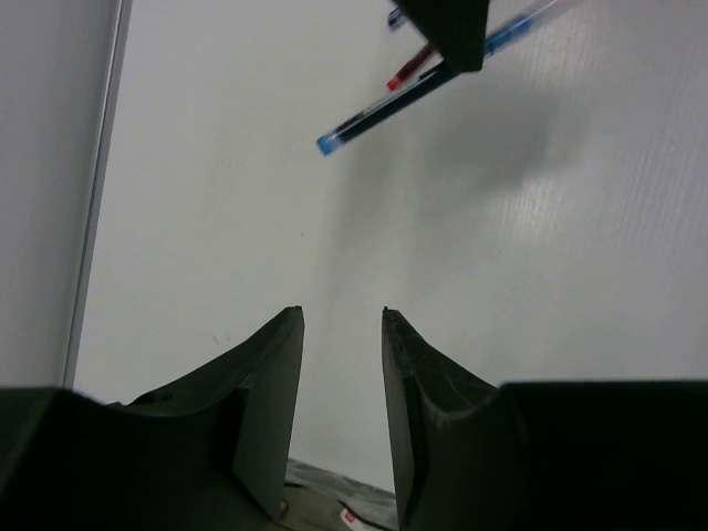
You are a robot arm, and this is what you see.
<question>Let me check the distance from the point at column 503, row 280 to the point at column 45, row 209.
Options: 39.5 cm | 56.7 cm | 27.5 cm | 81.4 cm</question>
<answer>56.7 cm</answer>
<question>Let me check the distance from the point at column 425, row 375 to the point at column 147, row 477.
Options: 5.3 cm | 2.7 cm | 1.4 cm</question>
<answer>5.3 cm</answer>
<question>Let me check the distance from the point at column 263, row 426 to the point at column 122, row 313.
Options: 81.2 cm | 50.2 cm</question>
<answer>50.2 cm</answer>
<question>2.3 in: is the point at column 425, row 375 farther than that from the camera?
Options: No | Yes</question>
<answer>Yes</answer>
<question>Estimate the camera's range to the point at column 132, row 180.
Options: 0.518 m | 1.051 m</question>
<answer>0.518 m</answer>
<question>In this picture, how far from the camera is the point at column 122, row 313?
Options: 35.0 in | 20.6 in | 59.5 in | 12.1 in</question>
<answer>20.6 in</answer>
